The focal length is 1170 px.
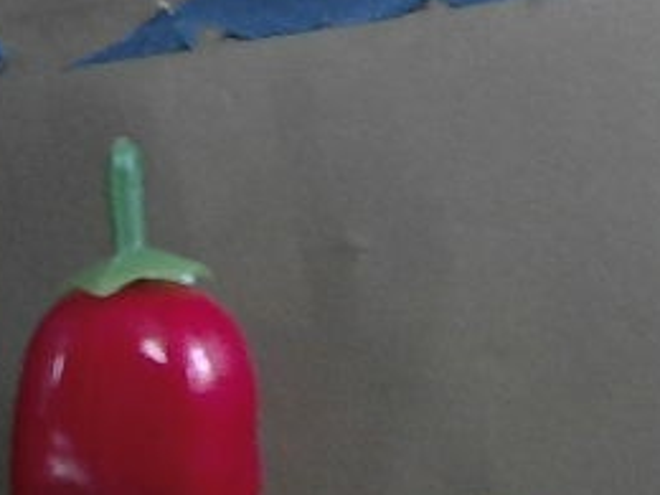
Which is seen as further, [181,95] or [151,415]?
[181,95]

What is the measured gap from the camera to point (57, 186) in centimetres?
19.6

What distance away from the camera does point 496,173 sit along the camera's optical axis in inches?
7.53

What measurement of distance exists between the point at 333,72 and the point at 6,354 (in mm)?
70

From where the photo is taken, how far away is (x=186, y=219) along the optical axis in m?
0.194

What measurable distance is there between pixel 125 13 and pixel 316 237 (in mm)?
50

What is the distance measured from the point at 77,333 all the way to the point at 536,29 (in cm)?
8.9

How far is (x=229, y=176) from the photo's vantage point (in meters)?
0.194

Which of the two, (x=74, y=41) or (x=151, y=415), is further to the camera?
(x=74, y=41)

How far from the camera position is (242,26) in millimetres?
196

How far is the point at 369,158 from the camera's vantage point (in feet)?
0.632

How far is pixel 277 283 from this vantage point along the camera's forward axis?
19.2 cm

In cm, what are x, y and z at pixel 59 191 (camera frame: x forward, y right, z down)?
(19.5, -4.4, -0.9)

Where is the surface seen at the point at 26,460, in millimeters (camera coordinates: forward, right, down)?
(163, -40, 28)

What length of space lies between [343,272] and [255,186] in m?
0.020

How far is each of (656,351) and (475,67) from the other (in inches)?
2.16

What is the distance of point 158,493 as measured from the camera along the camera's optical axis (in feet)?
0.523

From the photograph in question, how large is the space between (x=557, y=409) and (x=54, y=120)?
0.095m

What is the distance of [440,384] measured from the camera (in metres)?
0.189

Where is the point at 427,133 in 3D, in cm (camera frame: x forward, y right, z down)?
(19.2, 1.6, -1.9)

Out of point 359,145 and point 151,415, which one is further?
point 359,145
